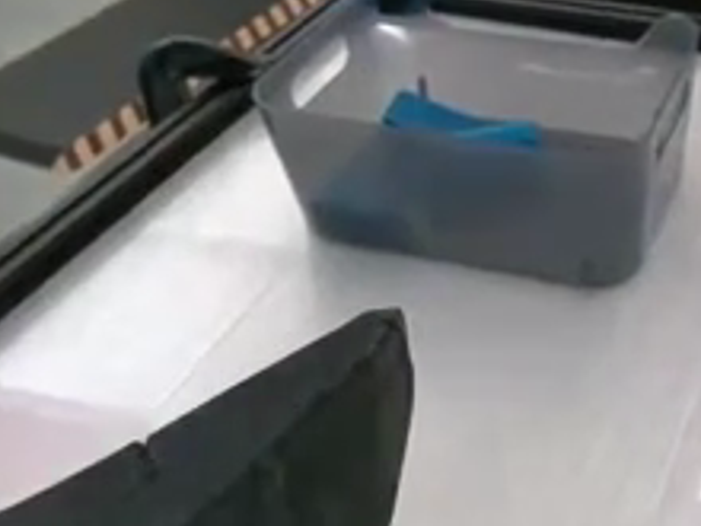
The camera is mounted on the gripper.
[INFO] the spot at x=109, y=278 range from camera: 0.551 m.
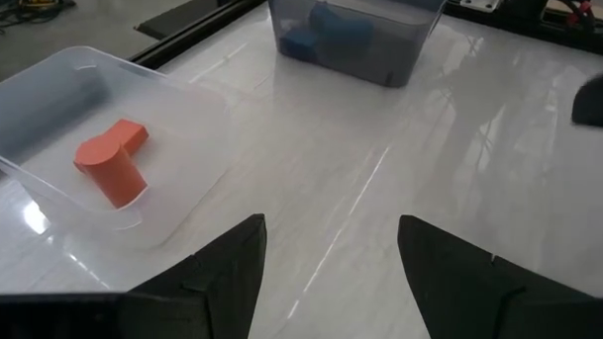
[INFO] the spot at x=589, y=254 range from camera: 0.243 m.
